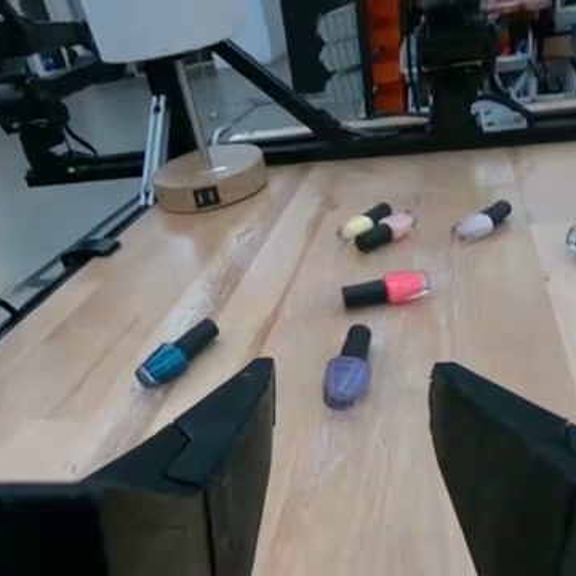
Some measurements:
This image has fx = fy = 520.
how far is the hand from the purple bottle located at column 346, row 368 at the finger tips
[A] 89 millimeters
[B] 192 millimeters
B
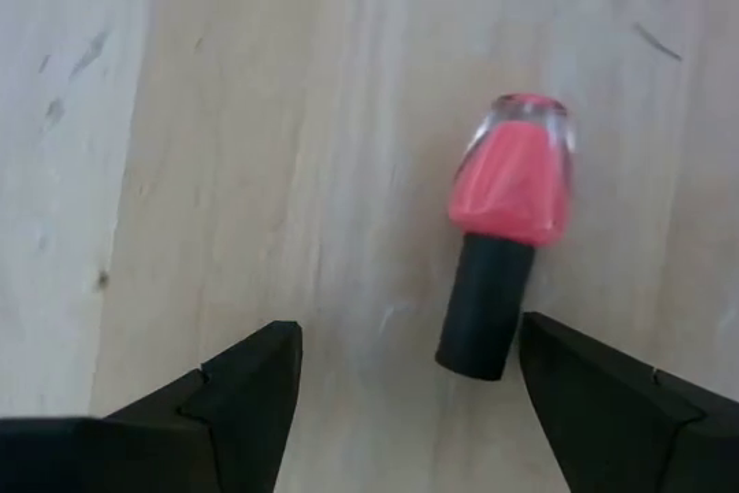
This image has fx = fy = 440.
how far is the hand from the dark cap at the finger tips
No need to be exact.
21 millimeters
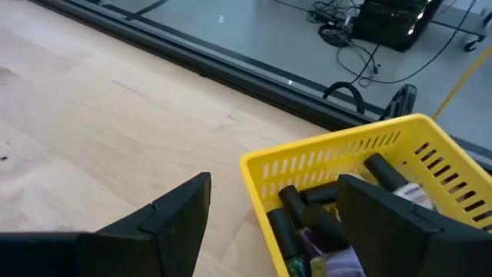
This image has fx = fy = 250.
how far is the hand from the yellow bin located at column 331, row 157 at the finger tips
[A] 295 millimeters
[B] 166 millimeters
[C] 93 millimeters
C
